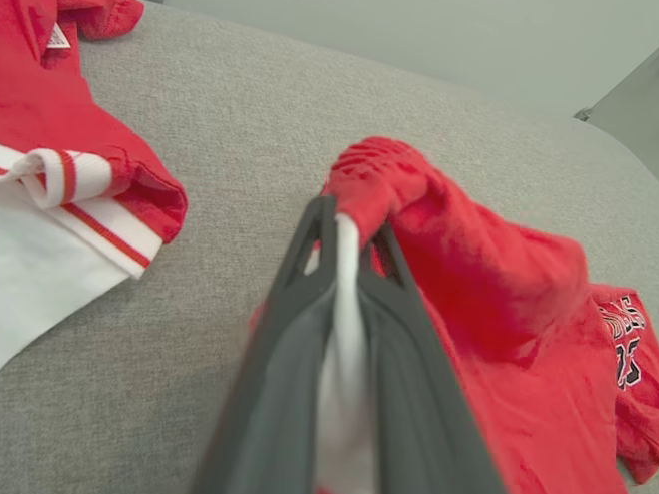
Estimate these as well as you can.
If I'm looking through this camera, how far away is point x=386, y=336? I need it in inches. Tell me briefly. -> Seen from the camera, point x=386, y=336 lies at a depth of 3.0 inches.
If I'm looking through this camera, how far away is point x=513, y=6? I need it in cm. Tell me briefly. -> Along the camera's viewing axis, point x=513, y=6 is 73.0 centimeters out.
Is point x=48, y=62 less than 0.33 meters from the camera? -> yes
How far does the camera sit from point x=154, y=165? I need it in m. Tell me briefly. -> The distance between the lens and point x=154, y=165 is 0.160 meters.
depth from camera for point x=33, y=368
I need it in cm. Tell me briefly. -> The estimated depth of point x=33, y=368 from the camera is 16.4 centimeters.
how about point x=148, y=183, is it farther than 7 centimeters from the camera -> yes
